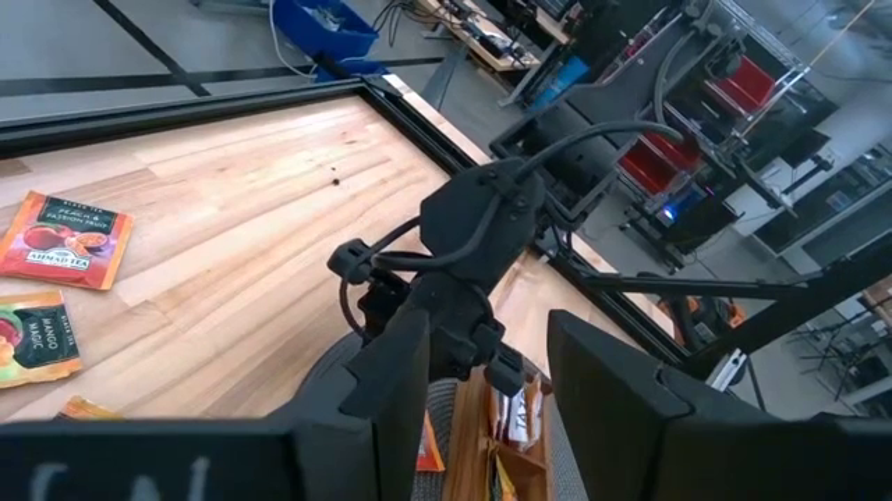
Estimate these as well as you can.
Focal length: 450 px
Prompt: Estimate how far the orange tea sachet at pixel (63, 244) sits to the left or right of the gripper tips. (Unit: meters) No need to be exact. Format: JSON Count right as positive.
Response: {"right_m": -0.29}

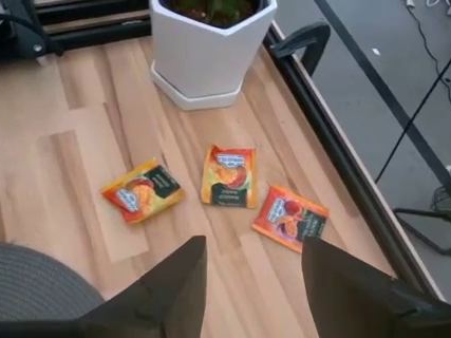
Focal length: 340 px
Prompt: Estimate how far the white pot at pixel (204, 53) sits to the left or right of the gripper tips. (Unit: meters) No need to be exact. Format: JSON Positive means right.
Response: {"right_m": -0.03}

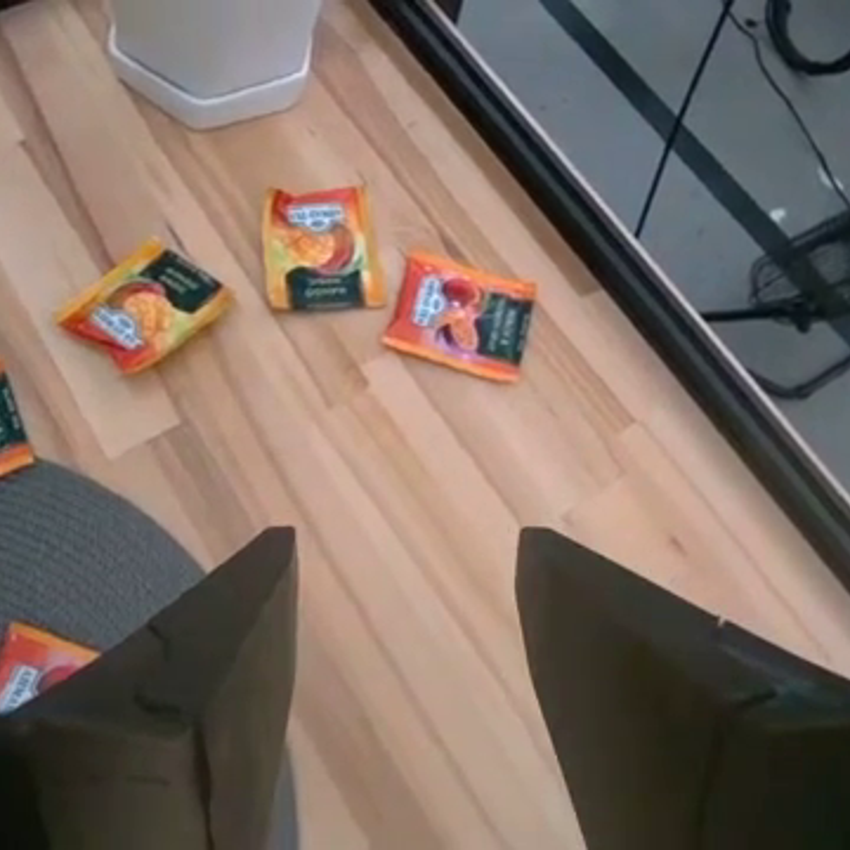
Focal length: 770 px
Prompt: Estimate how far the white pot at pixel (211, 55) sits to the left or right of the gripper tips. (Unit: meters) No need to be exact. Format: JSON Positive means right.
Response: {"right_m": -0.08}

